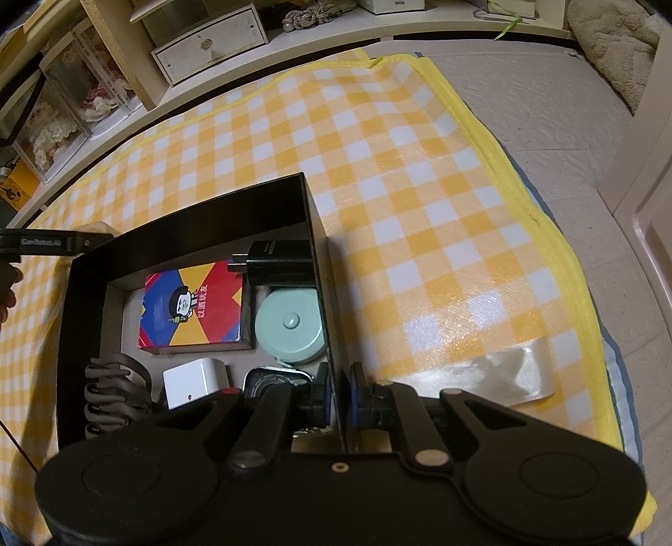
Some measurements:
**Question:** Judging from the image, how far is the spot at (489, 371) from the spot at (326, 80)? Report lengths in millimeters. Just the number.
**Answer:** 297

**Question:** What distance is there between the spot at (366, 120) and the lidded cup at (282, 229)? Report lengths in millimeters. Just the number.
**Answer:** no lidded cup visible

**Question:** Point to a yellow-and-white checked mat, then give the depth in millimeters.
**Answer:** (419, 176), 220mm

